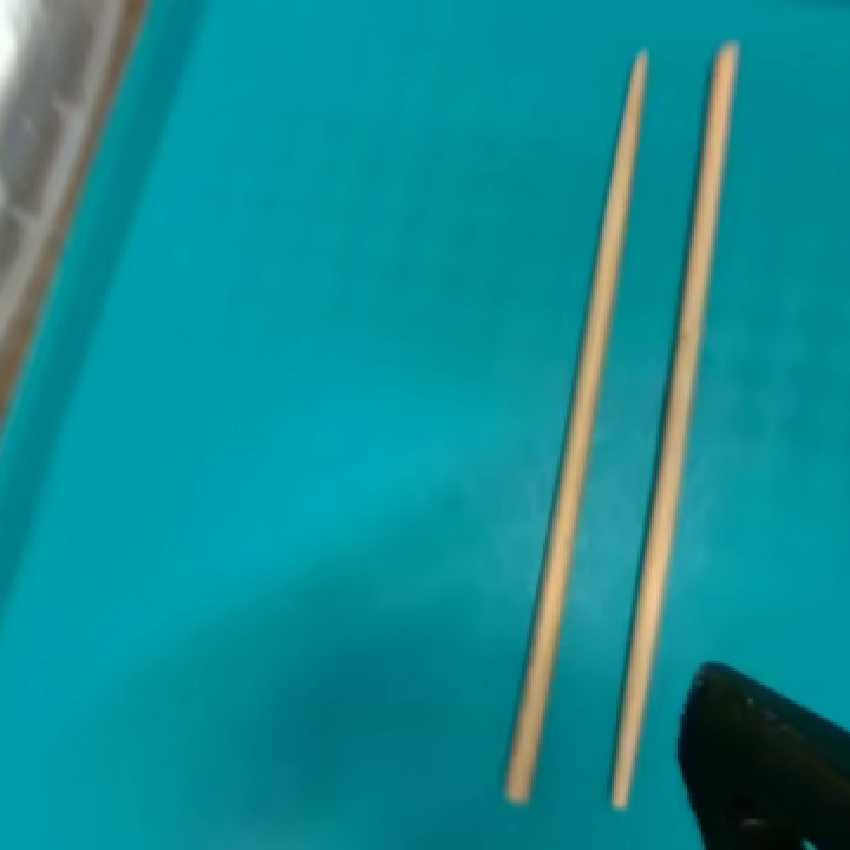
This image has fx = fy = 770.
Left or right of the claw is the teal tray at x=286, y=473?
Left
After a 8.6 cm push forward along its pointing axis, is the end effector still shy of the teal tray? Answer yes or no.
Yes
